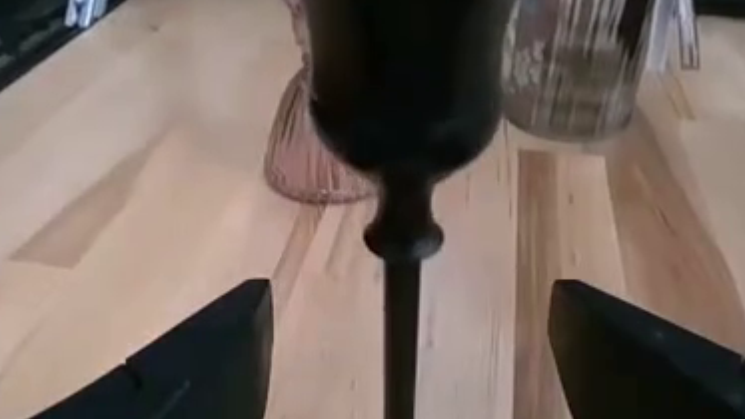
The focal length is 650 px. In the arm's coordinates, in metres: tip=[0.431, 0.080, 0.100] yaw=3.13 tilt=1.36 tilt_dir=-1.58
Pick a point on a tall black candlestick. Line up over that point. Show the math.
Tall black candlestick: at (404, 22)
Where the gripper would land: (423, 305)
Offset right in the picture ≈ -0.006 m
Offset up in the picture ≈ -0.023 m (measured parallel to the ground, though from here the point appears above the landing spot)
Picture right, in the arm's axes = (cos(yaw), sin(yaw)) = (cos(3.13), sin(3.13)) = (-1.000, 0.012)
Picture up, in the arm's axes = (-sin(yaw), cos(yaw)) = (-0.012, -1.000)
Move = offset right × picture right + offset up × picture up = -0.006 × (-1.000, 0.012) + (-0.023) × (-0.012, -1.000) = (0.006, 0.023) m
Goal = tip + move = (0.431, 0.080) + (0.006, 0.023) = (0.437, 0.103) m
Length of the move = √(0.006² + 0.023²) = 0.024 m
Lined up before the move (within 0.02 m)? 0.024 ≥ 0.02, so no
